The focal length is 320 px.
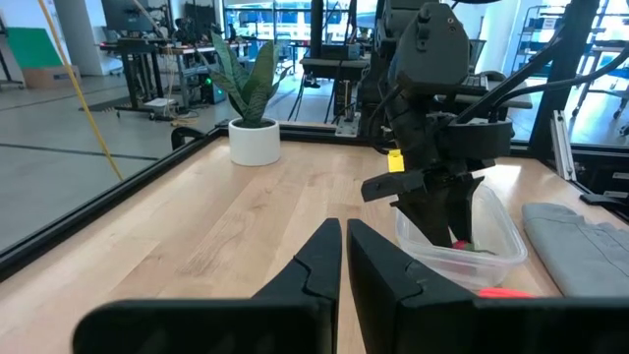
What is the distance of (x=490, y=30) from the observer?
3879 mm

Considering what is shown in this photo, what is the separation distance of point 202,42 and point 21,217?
116.27 inches

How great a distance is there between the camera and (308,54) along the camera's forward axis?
3.961ft

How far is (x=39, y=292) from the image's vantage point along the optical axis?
300mm

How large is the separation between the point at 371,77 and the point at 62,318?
0.604 meters

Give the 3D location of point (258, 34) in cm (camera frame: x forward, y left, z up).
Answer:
(412.8, 75.5, 188.9)

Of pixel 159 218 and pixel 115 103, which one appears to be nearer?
pixel 159 218

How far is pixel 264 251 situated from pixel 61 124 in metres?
4.328

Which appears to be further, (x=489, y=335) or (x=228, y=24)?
(x=228, y=24)

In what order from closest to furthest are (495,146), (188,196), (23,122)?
(495,146), (188,196), (23,122)

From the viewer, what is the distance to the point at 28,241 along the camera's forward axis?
0.347 metres

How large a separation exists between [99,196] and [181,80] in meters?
3.804

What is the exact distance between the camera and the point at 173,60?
12.840 feet

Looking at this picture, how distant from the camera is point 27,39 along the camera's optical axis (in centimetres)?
458.7

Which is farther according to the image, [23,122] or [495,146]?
[23,122]

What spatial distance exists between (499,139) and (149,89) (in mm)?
4379

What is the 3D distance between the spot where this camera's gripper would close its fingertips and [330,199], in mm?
377

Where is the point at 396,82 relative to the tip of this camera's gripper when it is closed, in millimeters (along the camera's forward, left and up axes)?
(181, -63, 109)

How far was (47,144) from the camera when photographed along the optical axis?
116.34 inches

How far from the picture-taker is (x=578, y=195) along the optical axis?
51.7cm

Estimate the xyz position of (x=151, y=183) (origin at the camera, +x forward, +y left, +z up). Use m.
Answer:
(0.523, 0.273, -0.006)

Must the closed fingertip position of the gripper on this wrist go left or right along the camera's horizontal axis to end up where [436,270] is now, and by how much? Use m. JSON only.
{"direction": "right", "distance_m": 0.105}

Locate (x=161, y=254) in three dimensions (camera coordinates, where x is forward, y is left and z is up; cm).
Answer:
(35.7, 17.5, -8.3)

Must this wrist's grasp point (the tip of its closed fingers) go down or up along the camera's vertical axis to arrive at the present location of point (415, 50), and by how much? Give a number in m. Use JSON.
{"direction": "up", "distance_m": 0.128}

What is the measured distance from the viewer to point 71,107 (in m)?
4.253

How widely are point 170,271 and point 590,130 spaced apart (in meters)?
4.265

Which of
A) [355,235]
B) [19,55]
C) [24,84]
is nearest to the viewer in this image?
[355,235]
